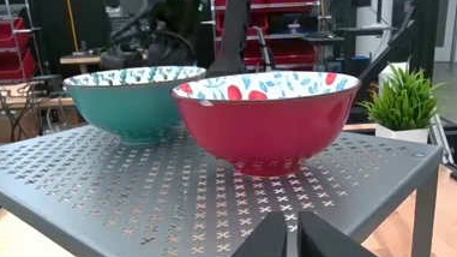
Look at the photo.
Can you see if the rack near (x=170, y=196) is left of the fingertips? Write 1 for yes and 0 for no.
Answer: 1
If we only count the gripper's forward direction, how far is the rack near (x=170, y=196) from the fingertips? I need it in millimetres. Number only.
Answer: 108
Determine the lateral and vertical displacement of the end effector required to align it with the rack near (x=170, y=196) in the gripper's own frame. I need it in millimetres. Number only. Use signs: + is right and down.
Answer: (-61, 38)
